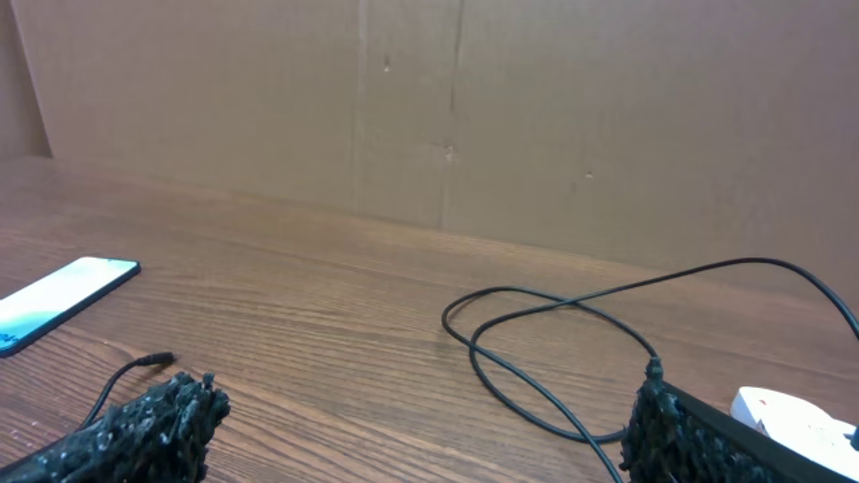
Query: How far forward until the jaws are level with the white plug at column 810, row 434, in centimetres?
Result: Something like 12.5 centimetres.
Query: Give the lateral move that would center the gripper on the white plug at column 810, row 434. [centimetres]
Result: Probably 23.8 centimetres right.
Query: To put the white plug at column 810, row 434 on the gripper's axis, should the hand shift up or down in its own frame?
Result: The gripper should go down.
